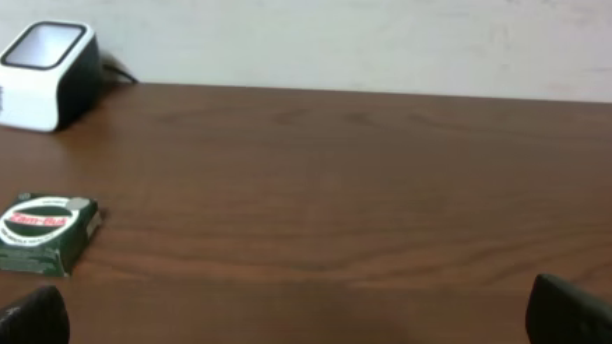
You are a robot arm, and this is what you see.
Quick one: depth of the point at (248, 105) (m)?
0.562

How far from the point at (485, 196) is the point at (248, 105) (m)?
0.293

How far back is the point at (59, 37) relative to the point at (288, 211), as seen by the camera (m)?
0.099

